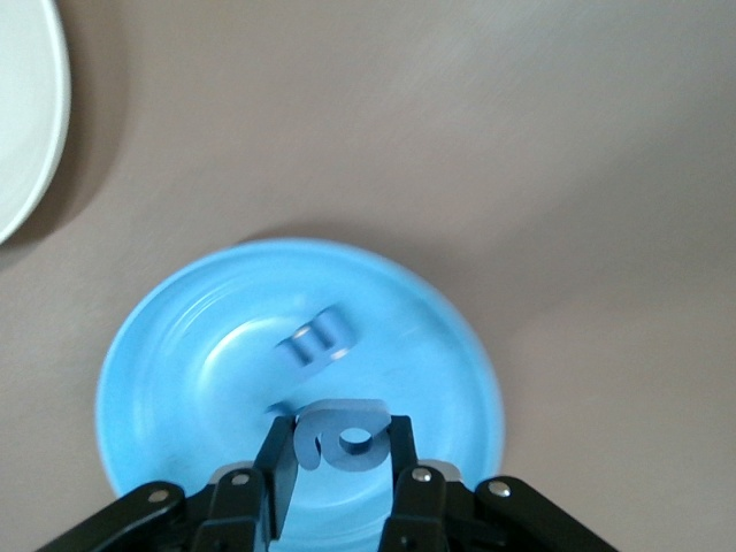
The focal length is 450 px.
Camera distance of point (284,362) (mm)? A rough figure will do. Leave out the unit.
231
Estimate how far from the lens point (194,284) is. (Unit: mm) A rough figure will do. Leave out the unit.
213
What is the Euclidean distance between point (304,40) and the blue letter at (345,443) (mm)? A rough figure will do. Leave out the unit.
175
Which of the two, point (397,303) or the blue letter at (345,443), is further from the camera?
point (397,303)
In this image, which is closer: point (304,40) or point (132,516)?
point (132,516)
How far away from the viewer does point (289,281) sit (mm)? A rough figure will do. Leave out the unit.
219
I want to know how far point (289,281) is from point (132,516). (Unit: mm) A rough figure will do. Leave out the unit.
131
